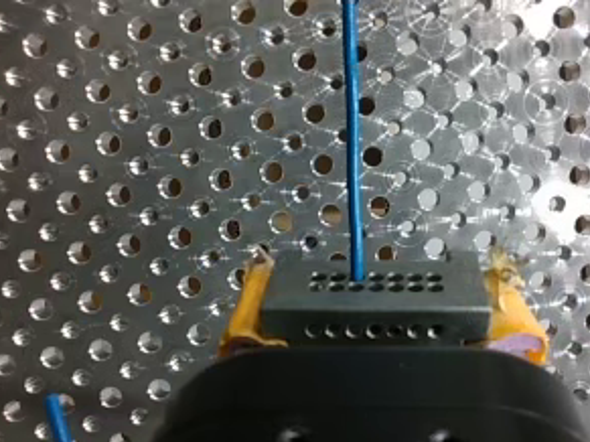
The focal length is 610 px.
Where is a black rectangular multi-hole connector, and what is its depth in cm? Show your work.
Position in the image: (418, 301)
Edges: (266, 298), (487, 298)
Size in pixels = 487 - 266 = 221 px
Real size ~ 4.0 cm
Depth = focal length * real size / size in pixels = 610 * 4.0 / 221 = 11.0 cm
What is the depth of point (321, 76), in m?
0.233
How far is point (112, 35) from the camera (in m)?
0.230
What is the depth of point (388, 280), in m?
0.114
